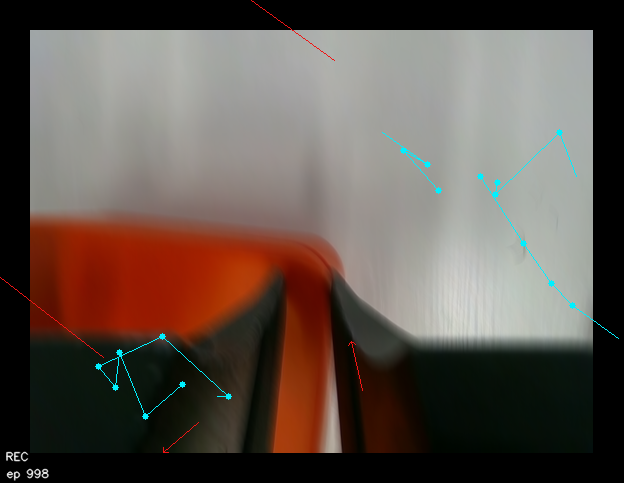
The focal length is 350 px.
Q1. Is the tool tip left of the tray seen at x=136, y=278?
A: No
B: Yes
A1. A

